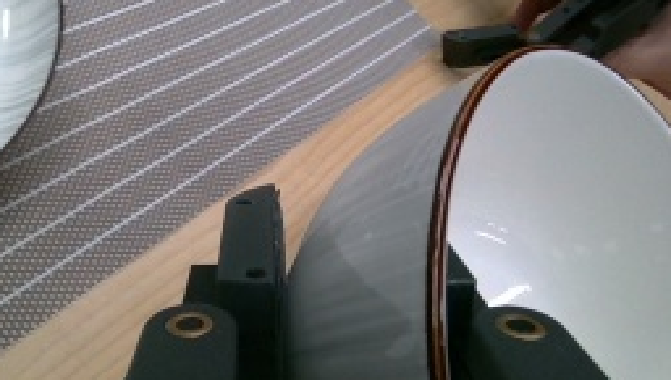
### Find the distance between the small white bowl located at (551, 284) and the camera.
187 millimeters

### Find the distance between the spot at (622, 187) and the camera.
179 millimeters

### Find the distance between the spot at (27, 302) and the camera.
168 millimeters

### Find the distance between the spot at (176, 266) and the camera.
202 millimeters

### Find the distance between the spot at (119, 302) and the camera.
185 millimeters

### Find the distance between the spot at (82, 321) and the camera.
175 millimeters

